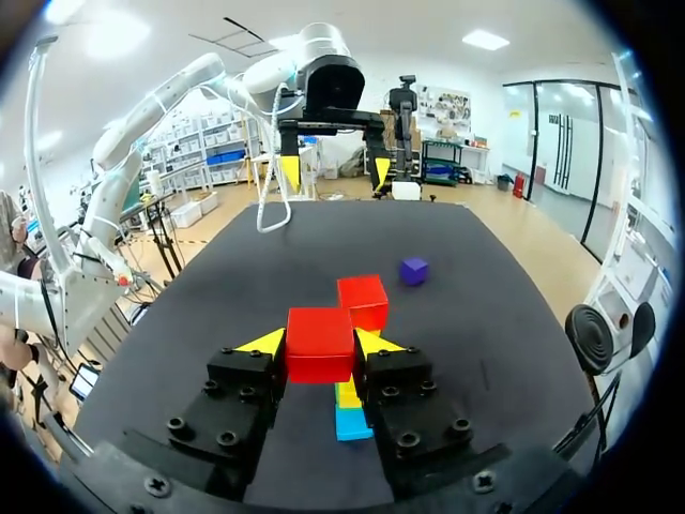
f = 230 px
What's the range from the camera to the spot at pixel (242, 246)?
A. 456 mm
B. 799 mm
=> A.
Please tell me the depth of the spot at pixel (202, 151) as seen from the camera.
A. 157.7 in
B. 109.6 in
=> A.
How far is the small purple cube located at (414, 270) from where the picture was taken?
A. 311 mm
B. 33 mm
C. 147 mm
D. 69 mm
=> A.
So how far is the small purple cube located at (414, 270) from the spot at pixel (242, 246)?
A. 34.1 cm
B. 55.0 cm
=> A.
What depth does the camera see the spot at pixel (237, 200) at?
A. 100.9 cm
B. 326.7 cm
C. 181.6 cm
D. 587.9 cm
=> B.
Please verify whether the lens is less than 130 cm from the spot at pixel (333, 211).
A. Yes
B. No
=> A.
